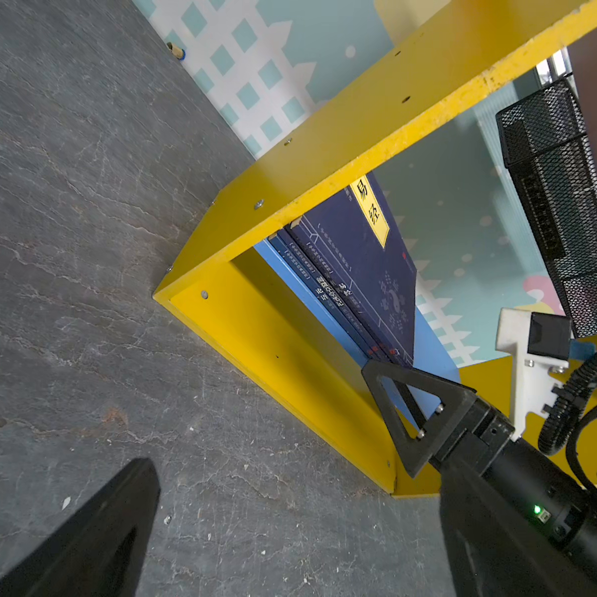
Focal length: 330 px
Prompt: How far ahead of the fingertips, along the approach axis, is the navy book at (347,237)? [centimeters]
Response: Approximately 21.3 centimeters.

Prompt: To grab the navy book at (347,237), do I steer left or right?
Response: Right.

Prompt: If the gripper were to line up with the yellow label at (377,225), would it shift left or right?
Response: Right.

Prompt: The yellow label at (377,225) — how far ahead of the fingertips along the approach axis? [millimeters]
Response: Approximately 267 millimeters.

